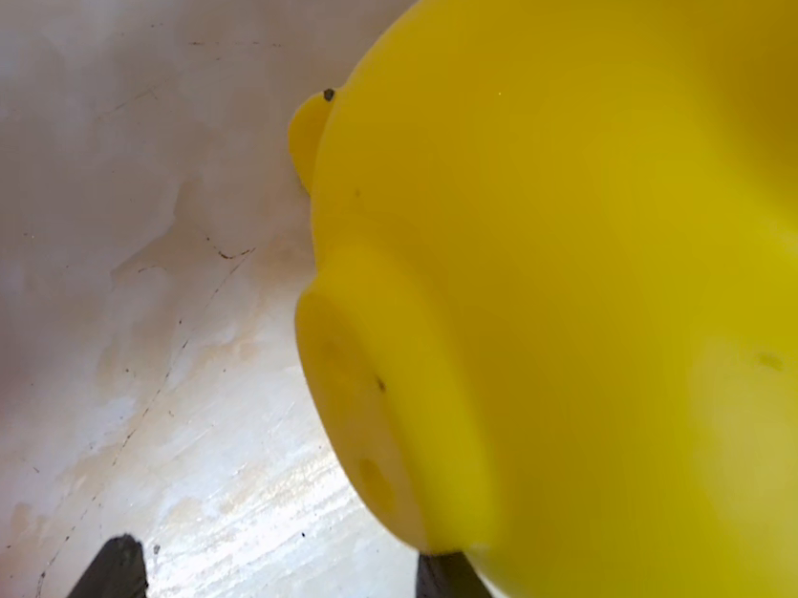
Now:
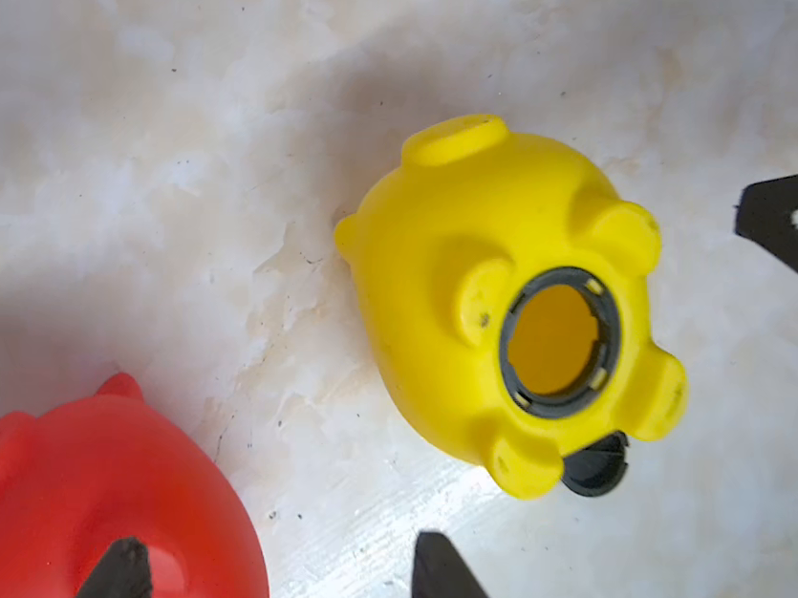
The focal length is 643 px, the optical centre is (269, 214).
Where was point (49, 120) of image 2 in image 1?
out of view
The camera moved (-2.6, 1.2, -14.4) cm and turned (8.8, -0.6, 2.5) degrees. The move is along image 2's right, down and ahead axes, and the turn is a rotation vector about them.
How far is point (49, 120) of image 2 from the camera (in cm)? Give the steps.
In image 1: out of view, so can't triangulate
Estimated depth ≈ 28.3 cm
